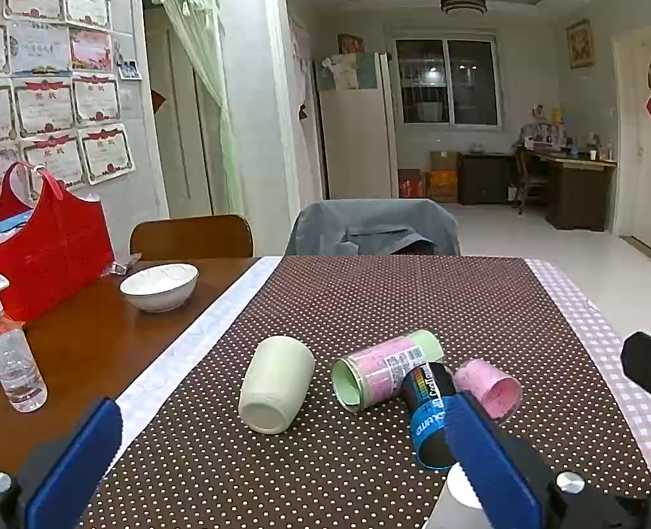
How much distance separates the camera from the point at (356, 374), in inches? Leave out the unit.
16.8
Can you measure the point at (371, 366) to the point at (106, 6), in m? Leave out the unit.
1.641
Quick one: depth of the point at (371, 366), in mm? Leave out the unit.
439
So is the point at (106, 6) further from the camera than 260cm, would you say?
No
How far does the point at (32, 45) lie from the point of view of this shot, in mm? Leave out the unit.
860
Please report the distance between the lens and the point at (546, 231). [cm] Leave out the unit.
365.0
